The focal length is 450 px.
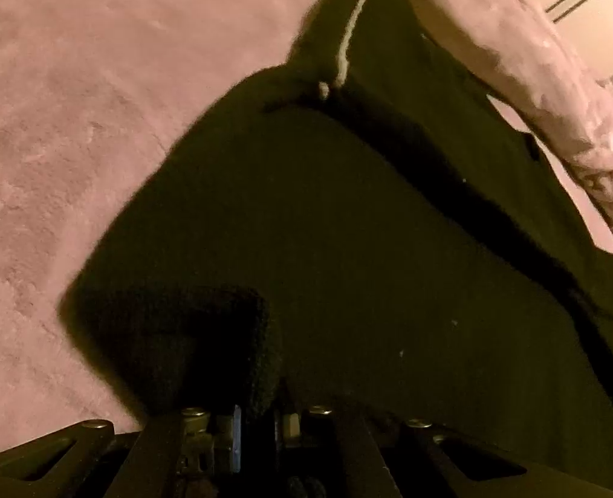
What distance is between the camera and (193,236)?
189 mm

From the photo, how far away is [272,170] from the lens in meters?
0.23

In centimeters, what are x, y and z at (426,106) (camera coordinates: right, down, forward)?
(10.1, -11.8, 35.6)

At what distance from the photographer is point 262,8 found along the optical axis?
1.084 feet

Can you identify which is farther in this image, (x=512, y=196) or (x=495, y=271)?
(x=512, y=196)

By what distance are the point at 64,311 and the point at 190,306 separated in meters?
0.05

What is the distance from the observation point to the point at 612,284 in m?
0.48

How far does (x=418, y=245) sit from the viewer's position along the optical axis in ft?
0.94

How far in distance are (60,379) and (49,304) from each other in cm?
2.8

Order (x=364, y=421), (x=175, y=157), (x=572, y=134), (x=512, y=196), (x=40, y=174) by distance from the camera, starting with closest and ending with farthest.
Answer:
1. (x=364, y=421)
2. (x=40, y=174)
3. (x=175, y=157)
4. (x=512, y=196)
5. (x=572, y=134)

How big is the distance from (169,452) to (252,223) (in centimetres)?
14.6

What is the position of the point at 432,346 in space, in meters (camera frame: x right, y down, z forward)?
(0.075, 0.056, 0.254)

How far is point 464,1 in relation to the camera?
1.620 feet

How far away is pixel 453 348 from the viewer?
264mm

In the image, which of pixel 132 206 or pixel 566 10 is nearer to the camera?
pixel 132 206

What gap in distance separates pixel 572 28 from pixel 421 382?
7.388ft

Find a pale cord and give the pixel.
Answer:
(347,40)

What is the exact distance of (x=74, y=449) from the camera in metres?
0.07
